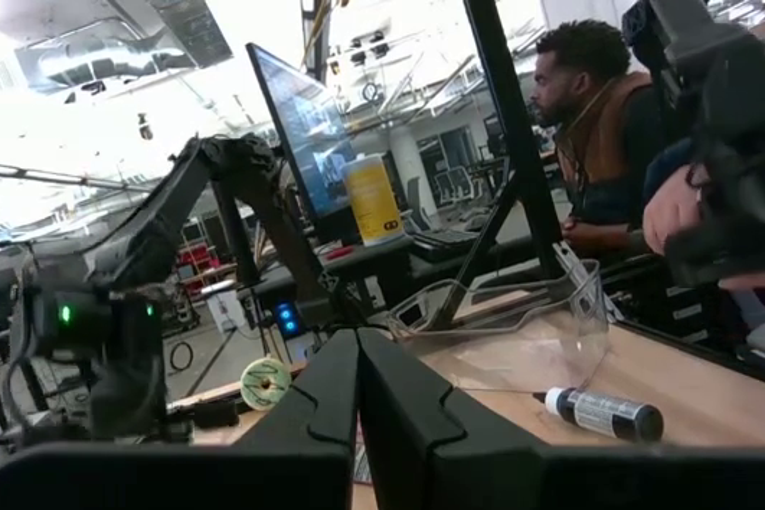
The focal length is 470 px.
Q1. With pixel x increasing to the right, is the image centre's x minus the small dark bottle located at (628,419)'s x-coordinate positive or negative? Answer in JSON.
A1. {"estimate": "negative"}

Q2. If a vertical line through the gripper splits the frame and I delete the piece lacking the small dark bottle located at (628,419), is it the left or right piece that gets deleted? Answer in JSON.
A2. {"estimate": "left"}

